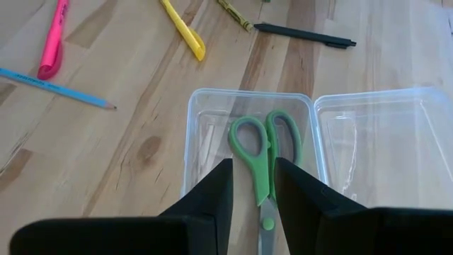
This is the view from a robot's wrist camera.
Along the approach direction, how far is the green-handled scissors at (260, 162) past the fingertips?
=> 4.2 in
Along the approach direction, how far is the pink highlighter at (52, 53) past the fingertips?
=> 6.6 in
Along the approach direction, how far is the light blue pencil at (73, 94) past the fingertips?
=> 5.7 in
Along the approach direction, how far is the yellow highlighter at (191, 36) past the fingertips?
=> 8.3 in
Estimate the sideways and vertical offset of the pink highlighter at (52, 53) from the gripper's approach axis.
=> left by 8.2 in, then up by 1.8 in
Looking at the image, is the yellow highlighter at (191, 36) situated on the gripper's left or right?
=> left
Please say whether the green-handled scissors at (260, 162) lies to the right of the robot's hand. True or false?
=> true
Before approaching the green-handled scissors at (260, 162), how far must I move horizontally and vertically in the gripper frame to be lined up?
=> right by 0.7 in, then down by 2.2 in
